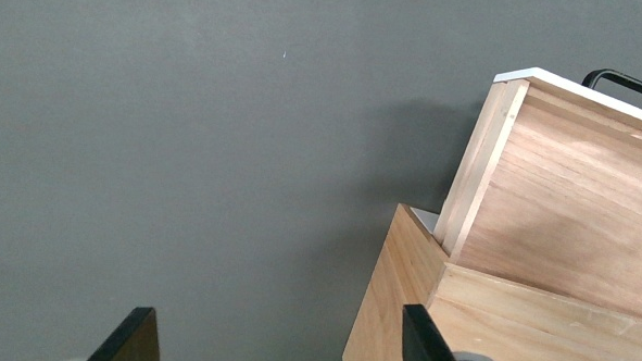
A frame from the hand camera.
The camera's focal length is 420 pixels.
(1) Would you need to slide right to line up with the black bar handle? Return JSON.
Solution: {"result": true}
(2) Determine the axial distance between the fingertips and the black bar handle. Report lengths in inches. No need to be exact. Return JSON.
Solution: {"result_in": 10}
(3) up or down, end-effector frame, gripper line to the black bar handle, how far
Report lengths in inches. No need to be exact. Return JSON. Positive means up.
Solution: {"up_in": 5}
